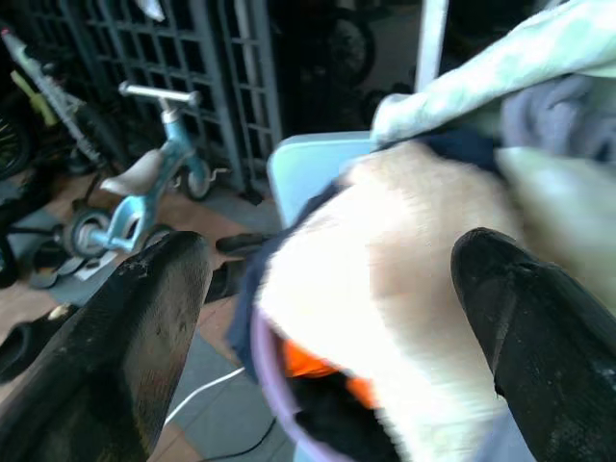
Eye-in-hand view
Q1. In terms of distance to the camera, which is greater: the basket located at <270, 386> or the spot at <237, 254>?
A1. spot at <237, 254>

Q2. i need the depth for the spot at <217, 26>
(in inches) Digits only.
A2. 43.2

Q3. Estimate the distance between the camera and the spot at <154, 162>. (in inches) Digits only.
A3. 47.0

